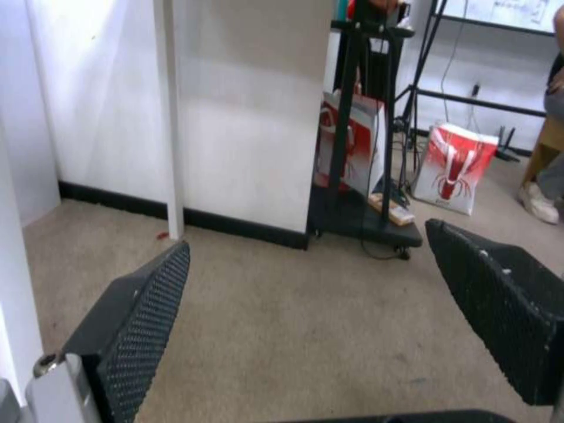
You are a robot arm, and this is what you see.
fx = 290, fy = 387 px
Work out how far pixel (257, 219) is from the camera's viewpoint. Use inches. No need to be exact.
39 inches
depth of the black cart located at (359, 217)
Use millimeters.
1078 millimeters
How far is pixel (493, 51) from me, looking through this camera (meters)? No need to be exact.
2.54 meters
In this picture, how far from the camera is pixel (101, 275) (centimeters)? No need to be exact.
78 centimeters
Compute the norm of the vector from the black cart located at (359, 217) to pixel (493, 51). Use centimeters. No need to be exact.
244 centimeters
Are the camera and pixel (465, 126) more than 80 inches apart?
yes
